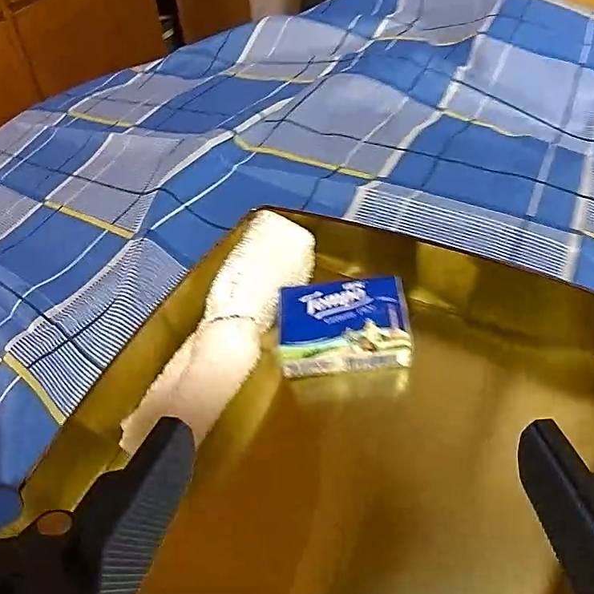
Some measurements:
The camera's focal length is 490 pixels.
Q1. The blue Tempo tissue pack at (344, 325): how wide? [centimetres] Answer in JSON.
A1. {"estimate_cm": 7.3}

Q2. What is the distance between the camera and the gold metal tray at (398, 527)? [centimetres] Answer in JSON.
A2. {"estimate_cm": 22.7}

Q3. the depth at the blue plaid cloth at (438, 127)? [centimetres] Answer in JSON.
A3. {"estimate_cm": 47.6}

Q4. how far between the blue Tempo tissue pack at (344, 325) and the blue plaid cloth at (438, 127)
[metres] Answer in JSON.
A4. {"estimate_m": 0.287}

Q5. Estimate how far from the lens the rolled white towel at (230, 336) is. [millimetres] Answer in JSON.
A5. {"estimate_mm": 276}

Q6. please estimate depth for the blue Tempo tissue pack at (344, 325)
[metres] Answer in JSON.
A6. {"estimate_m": 0.273}

